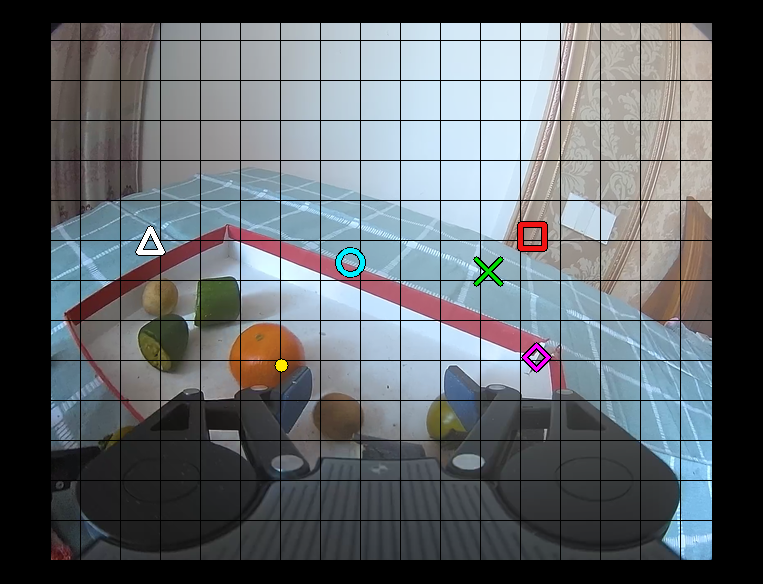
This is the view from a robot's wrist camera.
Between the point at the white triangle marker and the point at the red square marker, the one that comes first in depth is the point at the white triangle marker.
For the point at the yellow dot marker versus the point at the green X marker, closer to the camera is the point at the yellow dot marker.
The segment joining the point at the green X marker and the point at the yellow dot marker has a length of 0.328 meters.
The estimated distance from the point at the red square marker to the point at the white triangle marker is 0.769 meters.
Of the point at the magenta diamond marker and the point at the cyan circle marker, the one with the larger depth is the point at the cyan circle marker.
